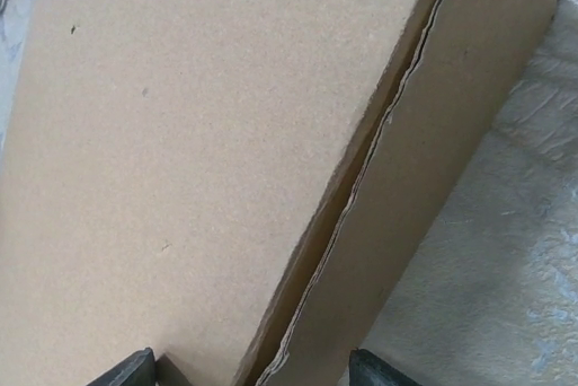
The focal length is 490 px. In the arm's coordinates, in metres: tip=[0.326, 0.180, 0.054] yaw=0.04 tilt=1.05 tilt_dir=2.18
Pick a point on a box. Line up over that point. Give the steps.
Box: pixel (251, 121)
Where the gripper would land: (253, 349)
Gap right in the image ≈ 0.018 m
Gap up in the image ≈ 0.060 m
Image right, in the arm's axes = (cos(yaw), sin(yaw)) = (cos(0.04), sin(0.04)) = (0.999, 0.040)
Image up, in the arm's axes = (-sin(yaw), cos(yaw)) = (-0.040, 0.999)
Move = gap right × image right + gap up × image up = 0.018 × (0.999, 0.040) + 0.060 × (-0.040, 0.999) = (0.016, 0.061) m
Target = tip + move = (0.326, 0.180) + (0.016, 0.061) = (0.342, 0.241) m
Length of the move = √(0.016² + 0.061²) = 0.063 m
Already lined up (within 0.02 m)? 0.063 ≥ 0.02, so no
